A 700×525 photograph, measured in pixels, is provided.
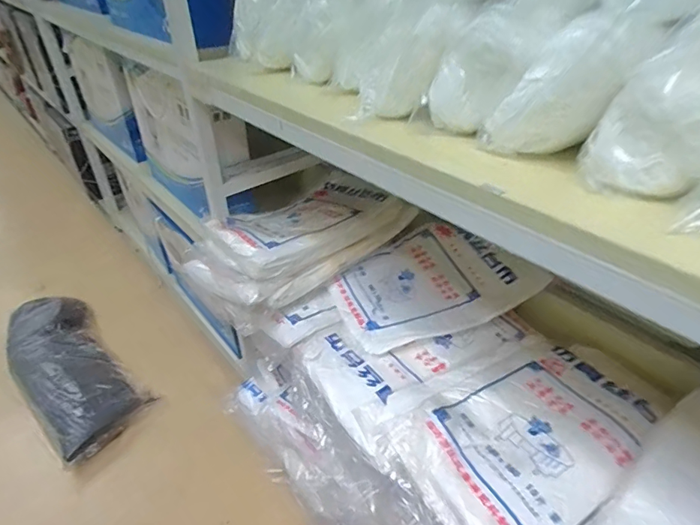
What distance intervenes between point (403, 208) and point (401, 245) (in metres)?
0.068

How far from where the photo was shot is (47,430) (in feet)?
3.680

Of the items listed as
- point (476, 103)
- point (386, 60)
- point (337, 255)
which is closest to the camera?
point (476, 103)

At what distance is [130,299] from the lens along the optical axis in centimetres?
161.1

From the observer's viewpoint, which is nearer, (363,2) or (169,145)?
(363,2)

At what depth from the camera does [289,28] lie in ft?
1.927

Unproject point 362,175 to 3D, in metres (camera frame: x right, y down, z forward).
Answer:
(0.012, -0.084, 0.451)

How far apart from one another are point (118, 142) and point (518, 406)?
133.9 cm

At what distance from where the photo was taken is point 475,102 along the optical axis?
1.342 feet

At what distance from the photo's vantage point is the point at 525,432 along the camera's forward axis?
1.798ft

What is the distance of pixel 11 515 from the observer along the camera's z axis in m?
1.020

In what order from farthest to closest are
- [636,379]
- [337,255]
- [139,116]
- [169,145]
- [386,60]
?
[139,116]
[169,145]
[337,255]
[636,379]
[386,60]

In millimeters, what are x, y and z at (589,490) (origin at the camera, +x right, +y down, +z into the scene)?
(252, 240, 487)

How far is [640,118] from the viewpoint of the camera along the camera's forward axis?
31.1 cm

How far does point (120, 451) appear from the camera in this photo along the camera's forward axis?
1.131m

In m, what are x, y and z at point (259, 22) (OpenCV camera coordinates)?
(-0.126, -0.334, 0.644)

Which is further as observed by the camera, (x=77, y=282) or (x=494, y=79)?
(x=77, y=282)

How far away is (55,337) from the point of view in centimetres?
132.3

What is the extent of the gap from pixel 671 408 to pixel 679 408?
1.1cm

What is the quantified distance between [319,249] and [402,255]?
0.532 ft

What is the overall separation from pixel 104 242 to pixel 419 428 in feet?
5.494

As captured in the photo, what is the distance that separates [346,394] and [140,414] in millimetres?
813

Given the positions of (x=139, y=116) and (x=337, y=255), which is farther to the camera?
(x=139, y=116)
